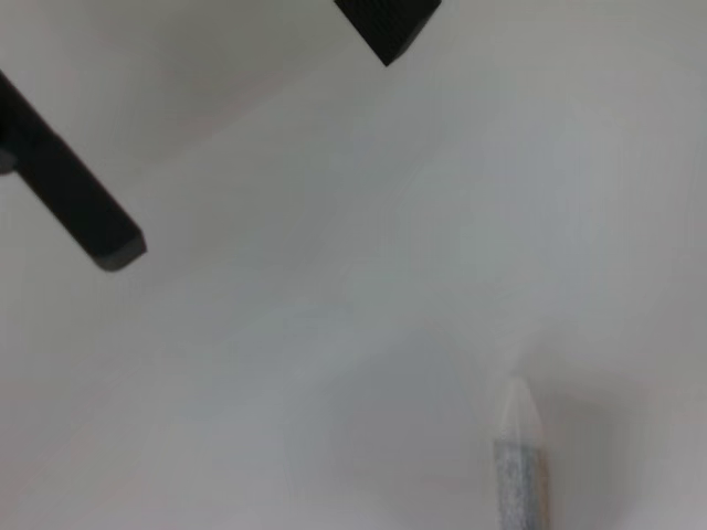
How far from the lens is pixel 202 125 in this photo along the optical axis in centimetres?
20.9

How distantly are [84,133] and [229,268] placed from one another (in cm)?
6.4

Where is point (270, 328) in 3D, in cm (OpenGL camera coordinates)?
(-2.7, -1.8, -19.8)

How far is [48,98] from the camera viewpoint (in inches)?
8.42

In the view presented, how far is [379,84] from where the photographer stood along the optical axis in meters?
0.206

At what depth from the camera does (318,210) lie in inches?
7.96

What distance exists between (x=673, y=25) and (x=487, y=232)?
83 mm

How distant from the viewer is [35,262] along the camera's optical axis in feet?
0.680

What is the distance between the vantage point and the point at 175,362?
0.199 m

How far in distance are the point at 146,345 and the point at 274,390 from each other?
0.135 ft

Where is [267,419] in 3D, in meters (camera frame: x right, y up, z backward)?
(-0.027, -0.044, -0.195)

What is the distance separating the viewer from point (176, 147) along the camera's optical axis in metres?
0.208

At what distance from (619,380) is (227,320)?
11.4 cm

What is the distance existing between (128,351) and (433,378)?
9.1 centimetres

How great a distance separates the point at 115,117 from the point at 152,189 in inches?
1.05

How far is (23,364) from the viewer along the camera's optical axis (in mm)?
203

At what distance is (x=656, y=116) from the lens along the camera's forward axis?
198 millimetres

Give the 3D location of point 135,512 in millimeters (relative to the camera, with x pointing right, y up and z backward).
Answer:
(-65, -71, -195)
